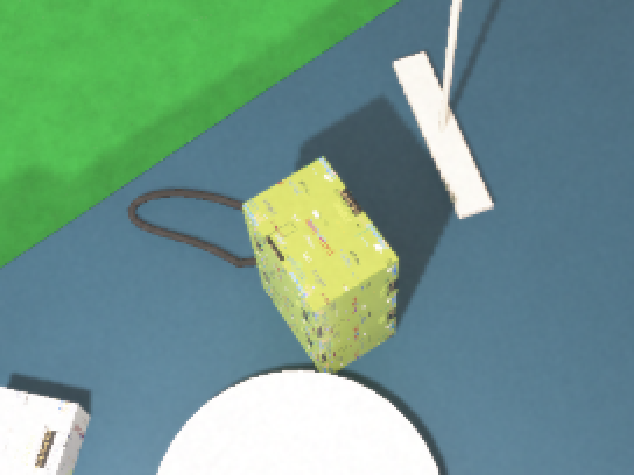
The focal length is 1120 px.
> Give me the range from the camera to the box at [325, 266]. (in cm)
75 cm from the camera.
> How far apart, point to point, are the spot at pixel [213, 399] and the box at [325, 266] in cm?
Around 18 cm, point to point.
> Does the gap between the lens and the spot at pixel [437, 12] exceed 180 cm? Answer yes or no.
No.
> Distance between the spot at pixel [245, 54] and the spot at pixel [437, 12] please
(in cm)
About 108 cm apart.
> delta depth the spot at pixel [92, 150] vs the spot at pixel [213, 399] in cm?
The spot at pixel [92, 150] sits 113 cm further back.
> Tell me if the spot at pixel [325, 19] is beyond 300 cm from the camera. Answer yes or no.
No.
